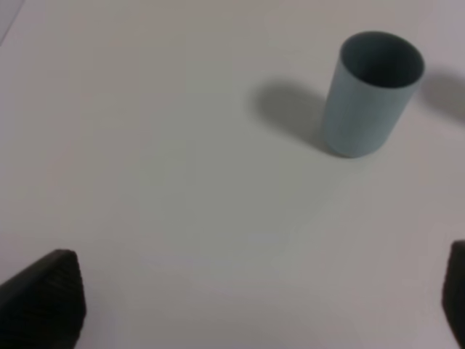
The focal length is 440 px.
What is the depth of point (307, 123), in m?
0.410
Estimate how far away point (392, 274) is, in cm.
31.8
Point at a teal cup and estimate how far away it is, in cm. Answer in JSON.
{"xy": [372, 92], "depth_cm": 32.0}
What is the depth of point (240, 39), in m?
0.475
